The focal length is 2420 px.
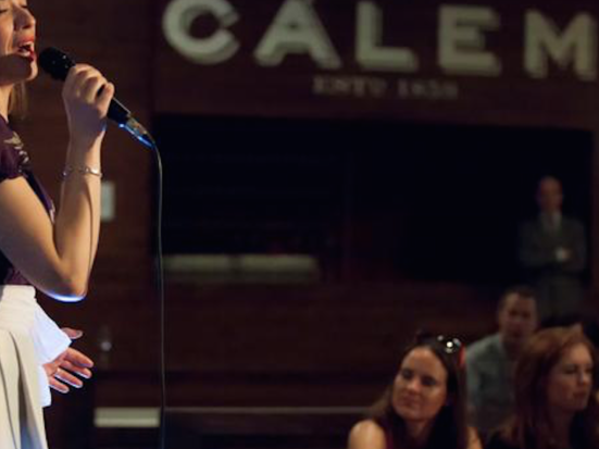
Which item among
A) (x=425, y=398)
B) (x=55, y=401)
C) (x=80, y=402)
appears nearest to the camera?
(x=425, y=398)

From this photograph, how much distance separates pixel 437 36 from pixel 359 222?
1.56 metres

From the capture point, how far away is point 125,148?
11.8 meters

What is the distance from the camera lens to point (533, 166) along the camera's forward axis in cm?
1367

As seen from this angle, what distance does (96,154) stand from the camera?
3093 mm

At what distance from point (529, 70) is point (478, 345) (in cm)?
376

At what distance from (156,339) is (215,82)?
1.32m

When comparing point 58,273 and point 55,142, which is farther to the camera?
point 55,142

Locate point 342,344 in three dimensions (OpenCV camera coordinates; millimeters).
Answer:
(221, 608, 12300)

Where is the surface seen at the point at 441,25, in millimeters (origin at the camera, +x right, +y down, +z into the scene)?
(737, -1029, 12527)

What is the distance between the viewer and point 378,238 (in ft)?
45.1

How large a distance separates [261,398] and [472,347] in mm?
2995

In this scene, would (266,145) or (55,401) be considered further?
(266,145)

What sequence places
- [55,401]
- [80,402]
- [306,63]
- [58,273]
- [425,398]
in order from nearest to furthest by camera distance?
[58,273] < [425,398] < [80,402] < [55,401] < [306,63]

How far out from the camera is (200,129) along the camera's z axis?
13.2m

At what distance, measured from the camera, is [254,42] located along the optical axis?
39.8ft

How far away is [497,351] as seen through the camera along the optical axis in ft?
30.1

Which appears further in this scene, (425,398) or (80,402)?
(80,402)

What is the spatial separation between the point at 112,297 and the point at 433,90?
6.70 ft

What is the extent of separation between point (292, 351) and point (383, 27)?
5.65 feet

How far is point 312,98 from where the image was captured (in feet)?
40.4

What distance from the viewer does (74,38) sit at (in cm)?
1165

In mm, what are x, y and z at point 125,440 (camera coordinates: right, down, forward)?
(-642, 799, 8928)
